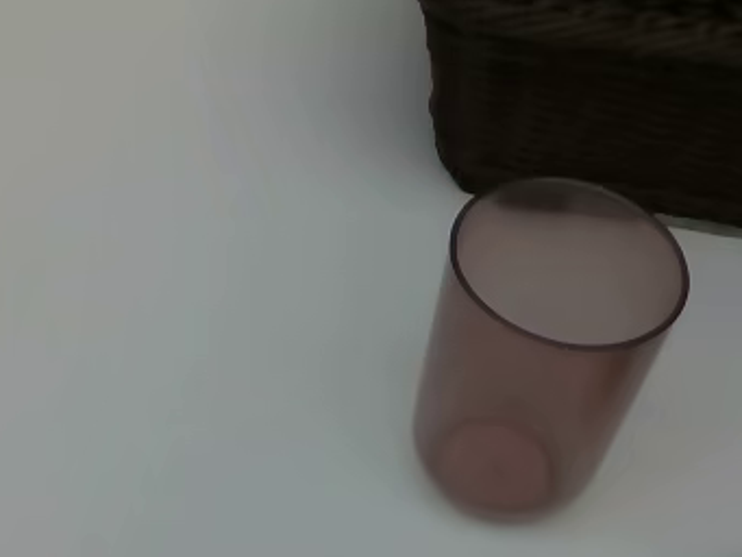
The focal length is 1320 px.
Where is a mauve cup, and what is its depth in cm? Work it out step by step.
Location: (564, 292)
Endpoints: (517, 519), (585, 184)
Apparent span = √((585 - 517)² + (519 - 184)²) = 342 px
Real span ≈ 10.7 cm
Distance = focal length · real span / apparent span = 1320 · 10.7 / 342 = 41.3 cm
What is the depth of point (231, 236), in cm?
49.9
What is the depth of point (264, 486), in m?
0.434
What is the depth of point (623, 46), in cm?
44.6
